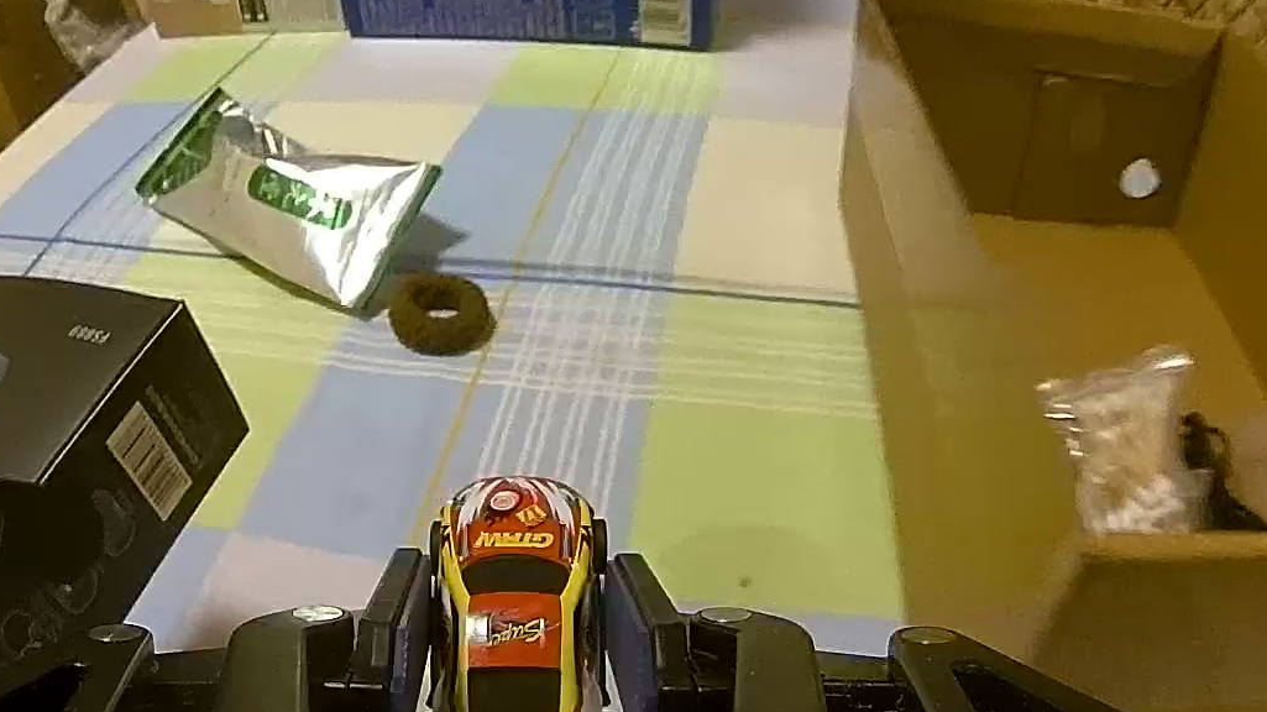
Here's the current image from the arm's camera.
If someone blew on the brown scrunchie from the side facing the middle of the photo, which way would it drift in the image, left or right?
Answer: Left.
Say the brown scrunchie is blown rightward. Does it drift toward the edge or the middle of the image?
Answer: The middle.
